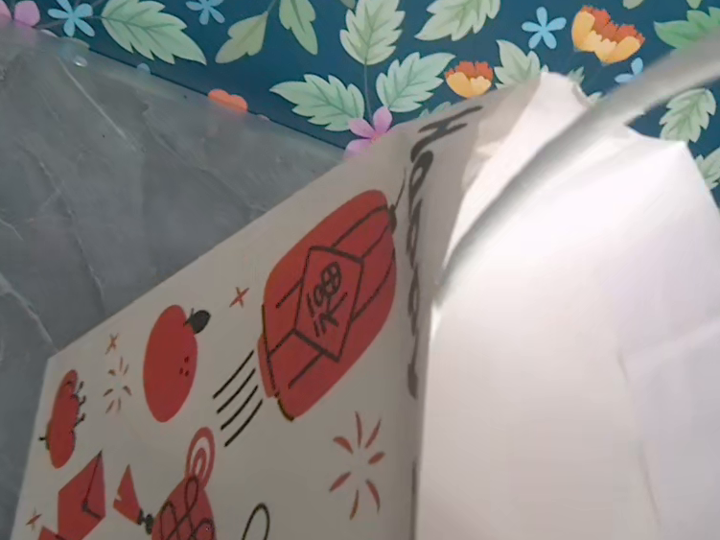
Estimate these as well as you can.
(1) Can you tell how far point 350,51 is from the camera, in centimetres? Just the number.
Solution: 50.9
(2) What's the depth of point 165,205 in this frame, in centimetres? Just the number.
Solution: 44.8
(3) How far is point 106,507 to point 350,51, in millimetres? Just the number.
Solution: 386
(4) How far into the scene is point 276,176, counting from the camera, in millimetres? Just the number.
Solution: 501
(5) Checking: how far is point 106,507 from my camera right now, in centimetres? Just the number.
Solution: 20.6
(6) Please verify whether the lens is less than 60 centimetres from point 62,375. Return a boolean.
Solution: True
